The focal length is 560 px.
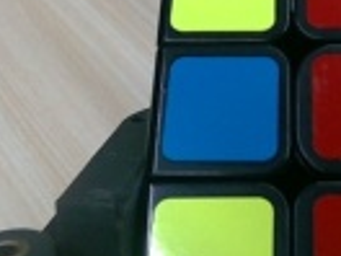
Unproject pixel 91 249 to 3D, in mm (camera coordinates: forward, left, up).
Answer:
(75, 9, -15)

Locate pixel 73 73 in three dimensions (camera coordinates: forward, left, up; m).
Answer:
(0.266, 0.041, 0.025)

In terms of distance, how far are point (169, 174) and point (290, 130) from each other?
0.058ft

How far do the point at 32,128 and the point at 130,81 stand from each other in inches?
1.77

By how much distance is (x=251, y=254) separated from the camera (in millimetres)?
72

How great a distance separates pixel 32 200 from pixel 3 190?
0.012 metres

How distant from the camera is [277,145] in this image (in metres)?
0.077

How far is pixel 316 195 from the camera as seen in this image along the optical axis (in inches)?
2.86

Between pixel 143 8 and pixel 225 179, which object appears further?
pixel 143 8

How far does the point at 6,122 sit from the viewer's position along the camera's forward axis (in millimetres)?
257

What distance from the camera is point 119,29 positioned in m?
0.277

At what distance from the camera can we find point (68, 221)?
0.247ft

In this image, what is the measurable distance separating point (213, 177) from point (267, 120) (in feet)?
0.036

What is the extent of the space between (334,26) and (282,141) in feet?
0.065

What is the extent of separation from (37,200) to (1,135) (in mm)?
35

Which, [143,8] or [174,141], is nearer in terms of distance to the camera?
[174,141]

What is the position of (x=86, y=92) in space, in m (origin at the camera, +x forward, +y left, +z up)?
(0.261, 0.035, 0.016)

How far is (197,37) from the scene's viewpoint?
0.280ft

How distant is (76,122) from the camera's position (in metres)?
0.253

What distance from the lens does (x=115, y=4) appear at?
0.285 meters
